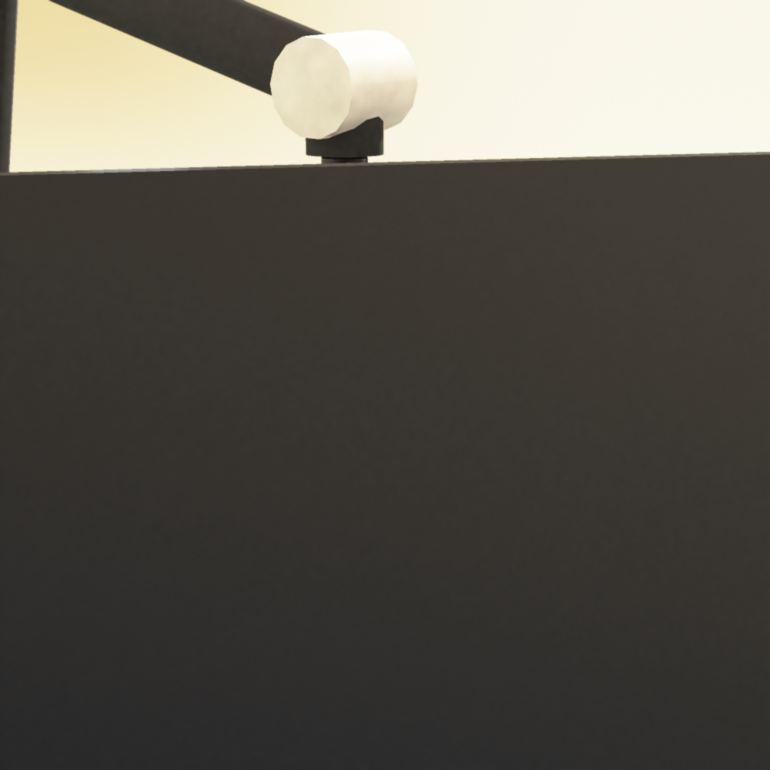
<question>The spot at <120, 375> is how far from the camera?
A) 1.85 m
B) 3.15 m</question>
<answer>B) 3.15 m</answer>
<question>Estimate how far from the lens the spot at <351, 64> is.
A) 7.12 m
B) 15.24 m
C) 3.33 m</question>
<answer>C) 3.33 m</answer>
<question>Estimate how far from the lens the spot at <584, 203> is.
A) 10.46 m
B) 3.32 m
C) 5.89 m</question>
<answer>B) 3.32 m</answer>
<question>What is the depth value of the spot at <352, 35>?
A) 3.37 m
B) 6.65 m
C) 1.71 m
D) 13.13 m</question>
<answer>A) 3.37 m</answer>
<question>So how far is the spot at <351, 64> from the spot at <352, 35>?
A) 0.11 m
B) 0.06 m</question>
<answer>B) 0.06 m</answer>
<question>Is the spot at <390, 91> in excess of 4 m from the lens?
A) No
B) Yes</question>
<answer>A) No</answer>
<question>Find the distance between the spot at <758, 252> and the camera.
A) 1.71 m
B) 3.42 m</question>
<answer>B) 3.42 m</answer>
